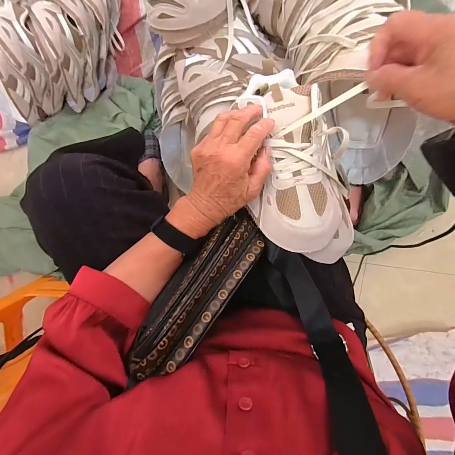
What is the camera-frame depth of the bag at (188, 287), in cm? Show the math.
Opposite edges: (250, 215), (130, 387)
Actual size across the view ≈ 23.5 cm
Apparent size = √((250 - 130)² + (387 - 215)²) = 210 px
Focal length ≈ 250 px
Depth = focal length × actual size / apparent size = 250 × 23.5 / 210 = 28.0 cm
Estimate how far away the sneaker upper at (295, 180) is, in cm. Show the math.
Opposite edges: (290, 69), (290, 252)
Actual size across the view ≈ 23.1 cm
Apparent size = 252 - 69 = 183 px
Depth = focal length × actual size / apparent size = 250 × 23.1 / 183 = 31.6 cm
